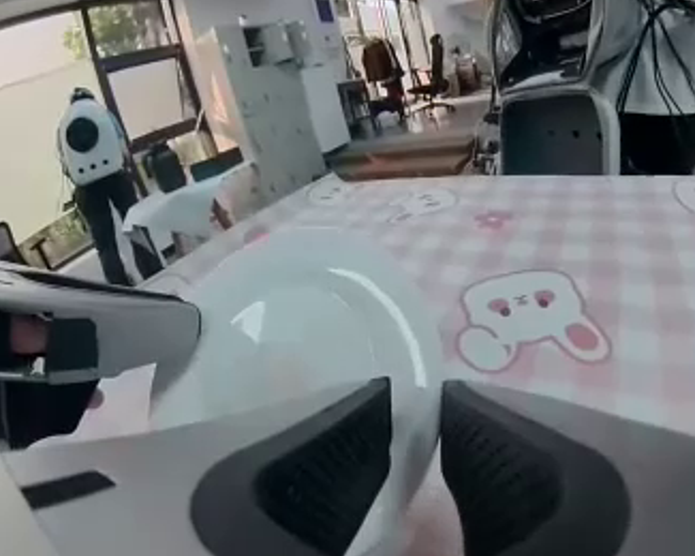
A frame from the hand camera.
* **the plate @ 289,332 to the spot at 437,41 straight line:** 4.77 metres.
* **camera range to the plate @ 289,332:** 0.16 metres.
* **dist the spot at 319,142 to the spot at 315,450:** 3.95 metres.
